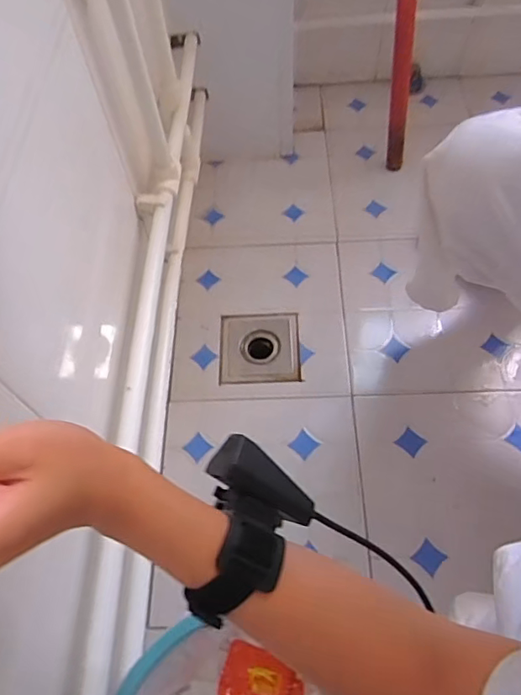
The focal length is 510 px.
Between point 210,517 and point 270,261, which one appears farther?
point 270,261

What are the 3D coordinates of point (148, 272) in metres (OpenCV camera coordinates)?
(-0.145, -0.097, 0.664)

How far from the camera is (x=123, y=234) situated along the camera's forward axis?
631 mm

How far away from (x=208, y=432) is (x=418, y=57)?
87.4 centimetres

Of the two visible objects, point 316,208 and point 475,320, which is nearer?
point 475,320

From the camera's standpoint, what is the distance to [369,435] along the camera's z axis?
73.1 centimetres

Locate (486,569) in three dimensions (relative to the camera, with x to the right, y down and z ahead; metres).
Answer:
(0.275, 0.269, 0.624)

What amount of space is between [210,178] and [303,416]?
21.20 inches

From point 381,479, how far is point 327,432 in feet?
0.315

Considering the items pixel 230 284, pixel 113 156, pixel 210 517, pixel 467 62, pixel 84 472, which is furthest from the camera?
pixel 467 62

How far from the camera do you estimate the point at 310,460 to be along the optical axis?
0.717 metres

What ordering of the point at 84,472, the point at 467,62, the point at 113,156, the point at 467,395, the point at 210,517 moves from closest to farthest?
the point at 84,472 < the point at 210,517 < the point at 113,156 < the point at 467,395 < the point at 467,62

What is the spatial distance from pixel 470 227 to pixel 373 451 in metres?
0.362

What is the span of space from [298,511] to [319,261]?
2.078 feet

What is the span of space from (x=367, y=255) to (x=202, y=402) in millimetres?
389

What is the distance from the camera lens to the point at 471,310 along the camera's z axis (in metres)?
0.820

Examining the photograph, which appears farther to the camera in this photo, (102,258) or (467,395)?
(467,395)

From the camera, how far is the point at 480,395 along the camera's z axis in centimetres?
75.1

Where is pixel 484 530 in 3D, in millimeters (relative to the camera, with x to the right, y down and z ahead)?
(284, 231, 651)

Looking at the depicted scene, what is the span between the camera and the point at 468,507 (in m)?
0.670

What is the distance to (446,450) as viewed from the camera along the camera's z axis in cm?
71.2

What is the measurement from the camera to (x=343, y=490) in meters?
0.696

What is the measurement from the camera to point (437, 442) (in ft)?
2.361
